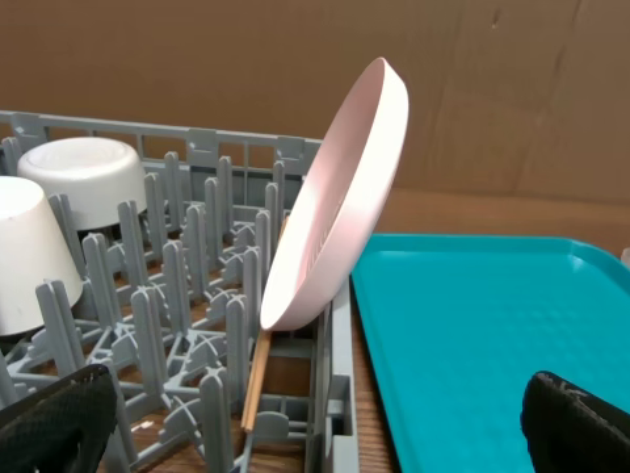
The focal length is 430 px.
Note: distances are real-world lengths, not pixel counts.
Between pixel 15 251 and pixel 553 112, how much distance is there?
62.3cm

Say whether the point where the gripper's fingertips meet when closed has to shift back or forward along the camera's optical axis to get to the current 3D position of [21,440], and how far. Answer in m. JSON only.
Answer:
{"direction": "back", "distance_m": 0.028}

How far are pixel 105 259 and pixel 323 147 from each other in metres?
0.190

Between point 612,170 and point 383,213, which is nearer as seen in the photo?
point 383,213

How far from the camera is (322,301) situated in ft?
0.674

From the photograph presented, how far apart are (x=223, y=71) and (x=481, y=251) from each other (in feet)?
1.267

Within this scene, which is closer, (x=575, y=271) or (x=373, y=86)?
(x=373, y=86)

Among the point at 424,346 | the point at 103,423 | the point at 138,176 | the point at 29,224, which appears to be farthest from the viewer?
the point at 138,176

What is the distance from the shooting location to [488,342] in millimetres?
344

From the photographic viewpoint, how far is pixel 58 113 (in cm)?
57.8

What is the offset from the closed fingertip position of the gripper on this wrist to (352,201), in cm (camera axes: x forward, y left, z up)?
(9.3, -1.6, 4.9)

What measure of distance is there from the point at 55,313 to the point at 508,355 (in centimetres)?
31.6

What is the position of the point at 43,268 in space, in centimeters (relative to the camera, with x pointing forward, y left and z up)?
(26.7, 16.9, -2.0)

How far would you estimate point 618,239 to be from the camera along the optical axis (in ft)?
1.688

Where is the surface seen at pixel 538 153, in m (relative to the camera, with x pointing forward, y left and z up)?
(0.602, -0.320, 0.119)

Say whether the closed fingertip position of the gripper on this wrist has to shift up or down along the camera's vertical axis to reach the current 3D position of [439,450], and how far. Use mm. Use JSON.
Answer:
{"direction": "down", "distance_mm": 98}

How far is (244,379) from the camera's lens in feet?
0.825

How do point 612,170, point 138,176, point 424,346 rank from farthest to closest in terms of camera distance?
point 612,170, point 138,176, point 424,346

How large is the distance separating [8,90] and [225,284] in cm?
44.4

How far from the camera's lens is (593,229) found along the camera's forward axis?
53.4 cm

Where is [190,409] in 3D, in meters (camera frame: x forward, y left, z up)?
(0.240, 0.070, -0.097)

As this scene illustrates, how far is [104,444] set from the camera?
92 mm

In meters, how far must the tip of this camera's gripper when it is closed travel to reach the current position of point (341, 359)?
0.090

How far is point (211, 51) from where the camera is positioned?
1.763ft

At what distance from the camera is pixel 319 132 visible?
589 mm

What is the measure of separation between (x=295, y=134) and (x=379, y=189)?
1.391 feet

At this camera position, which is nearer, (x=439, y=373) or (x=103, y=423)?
(x=103, y=423)
